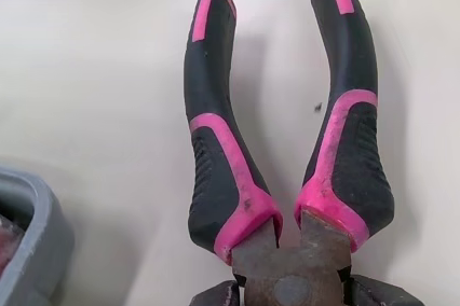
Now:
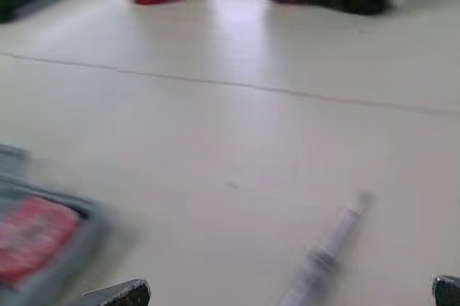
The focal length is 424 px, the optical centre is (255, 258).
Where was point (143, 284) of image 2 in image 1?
on the gripper
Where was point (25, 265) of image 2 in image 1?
out of view
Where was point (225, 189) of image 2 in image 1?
[302, 113]
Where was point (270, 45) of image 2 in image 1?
out of view
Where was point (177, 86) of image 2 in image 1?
out of view
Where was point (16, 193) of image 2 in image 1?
out of view
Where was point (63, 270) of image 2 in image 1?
out of view
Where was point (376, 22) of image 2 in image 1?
out of view
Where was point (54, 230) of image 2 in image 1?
out of view
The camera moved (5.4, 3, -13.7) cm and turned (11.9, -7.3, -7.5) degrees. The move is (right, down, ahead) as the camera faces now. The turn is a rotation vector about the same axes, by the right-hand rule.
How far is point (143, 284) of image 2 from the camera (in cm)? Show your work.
Same point in image 1: it moves with the camera, so can't triangulate
Estimated depth: about 10.0 cm
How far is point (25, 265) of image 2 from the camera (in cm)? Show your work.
Same point in image 1: out of view, so can't triangulate
Estimated depth: about 22.6 cm
